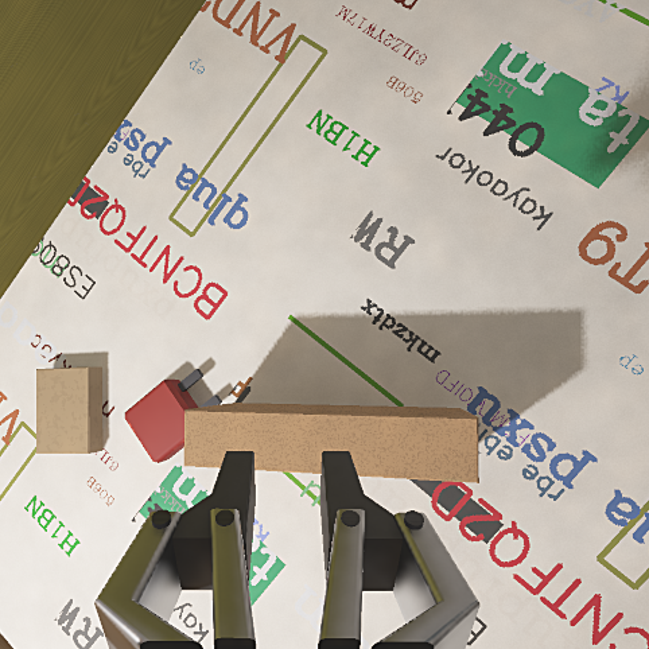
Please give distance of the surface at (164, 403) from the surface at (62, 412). ~8.2 centimetres.
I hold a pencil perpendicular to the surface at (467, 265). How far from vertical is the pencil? ~0 deg.
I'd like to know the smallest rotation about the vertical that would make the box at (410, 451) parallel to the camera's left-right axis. ~0 deg.
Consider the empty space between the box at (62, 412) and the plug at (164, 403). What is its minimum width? ~2.8 centimetres.
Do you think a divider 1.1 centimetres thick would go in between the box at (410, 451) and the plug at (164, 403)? No.
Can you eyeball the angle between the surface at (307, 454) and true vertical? ~90 deg.
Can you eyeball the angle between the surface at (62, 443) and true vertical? ~90 deg.
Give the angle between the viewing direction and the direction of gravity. ~11 deg.
